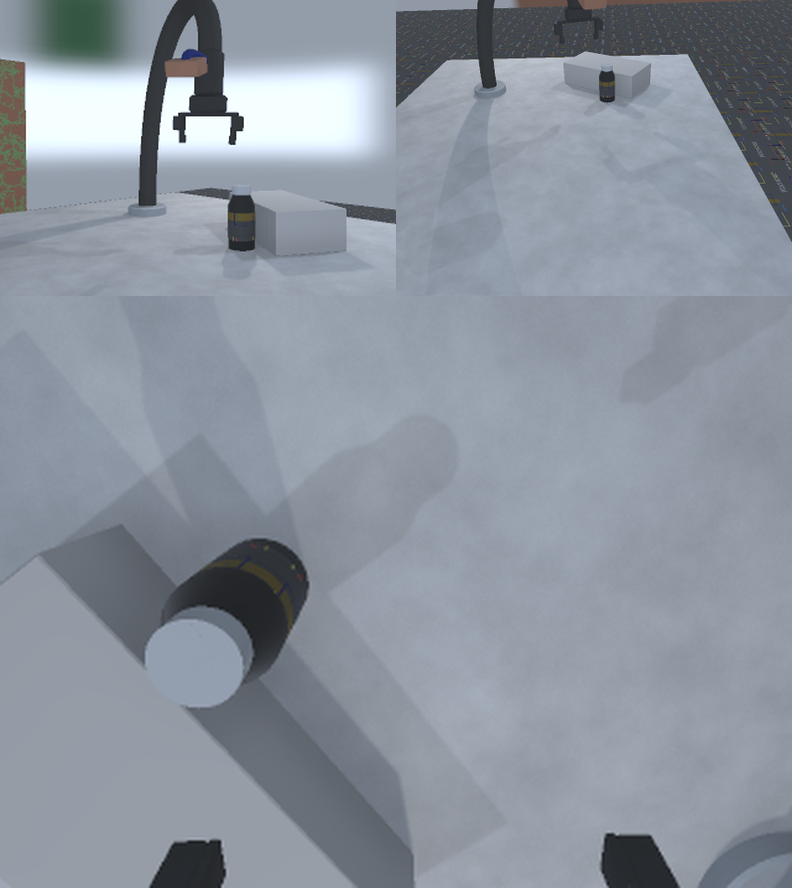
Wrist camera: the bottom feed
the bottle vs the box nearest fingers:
bottle
